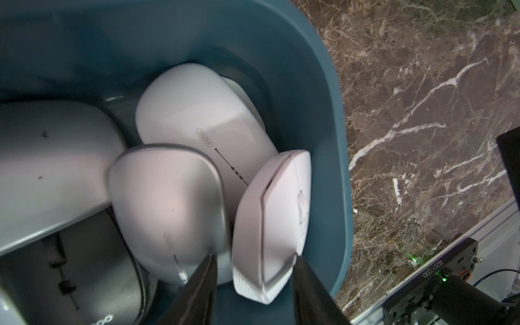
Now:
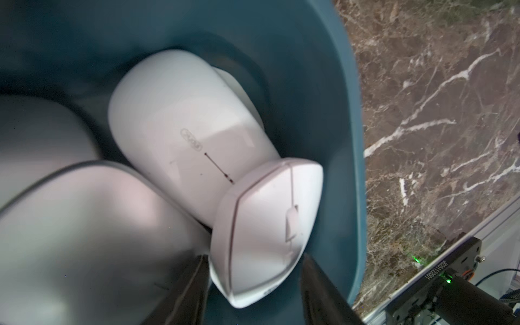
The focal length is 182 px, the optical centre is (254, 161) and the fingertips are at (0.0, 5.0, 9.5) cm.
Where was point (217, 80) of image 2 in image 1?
[225, 88]
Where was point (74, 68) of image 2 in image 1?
[110, 78]
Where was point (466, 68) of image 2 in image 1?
[454, 76]
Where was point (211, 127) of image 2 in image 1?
[220, 127]
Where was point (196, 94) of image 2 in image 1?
[209, 99]
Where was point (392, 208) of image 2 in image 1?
[387, 207]
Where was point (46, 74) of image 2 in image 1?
[89, 83]
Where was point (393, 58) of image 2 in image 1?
[383, 67]
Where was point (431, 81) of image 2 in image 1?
[420, 87]
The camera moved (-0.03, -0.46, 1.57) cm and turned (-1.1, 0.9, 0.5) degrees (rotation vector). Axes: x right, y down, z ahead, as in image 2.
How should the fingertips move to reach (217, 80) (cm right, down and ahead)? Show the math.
Match in image 1: (225, 88)
Lens distortion: small
Corrected for the turn = (225, 88) rotated by (1.1, -0.9, -0.5) degrees = (221, 84)
Disparity in x = 221 - 217 = 4 px, too small to triangulate
Estimated depth: about 8.2 cm
Right of the camera: about -1.6 cm
Down from the camera: about -3.4 cm
From the fingertips = (right, down, depth) - fingertips = (-1.6, -3.4, 8.2) - (0.0, 5.0, 9.5) = (-1.6, -8.4, -1.3) cm
Would the fingertips close on that exact spot? no
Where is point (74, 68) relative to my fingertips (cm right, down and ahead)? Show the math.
Match in image 1: (110, 78)
Lens distortion: small
Corrected for the turn = (110, 78) rotated by (1.1, -0.9, -0.5) degrees = (103, 74)
Disparity in x = 103 - 74 = 29 px
Pixels from centre = 103 - 254 = -151 px
Depth = (focal length * move right - pixels from centre * move ahead) / disparity = (182 * (-0.03) - (-151) * 1.57) / 29 = (-5.46 - (-237.07)) / 29 = 231.61 / 29 = 8.0 cm
Right of the camera: about -7.9 cm
Down from the camera: about -3.9 cm
From the fingertips = (right, down, depth) - fingertips = (-7.9, -3.9, 8.0) - (0.0, 5.0, 9.5) = (-7.9, -8.9, -1.5) cm
Would the fingertips close on that exact spot? no
